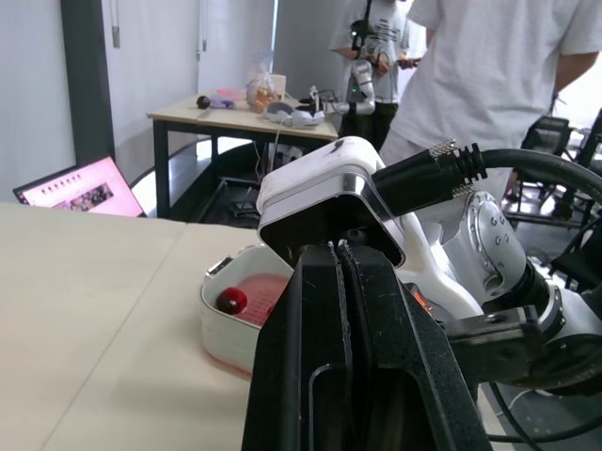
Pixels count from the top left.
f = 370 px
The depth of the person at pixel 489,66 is 36.2 inches.
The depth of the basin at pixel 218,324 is 13.7 inches.
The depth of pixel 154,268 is 20.4 inches.
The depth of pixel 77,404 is 12.4 inches.
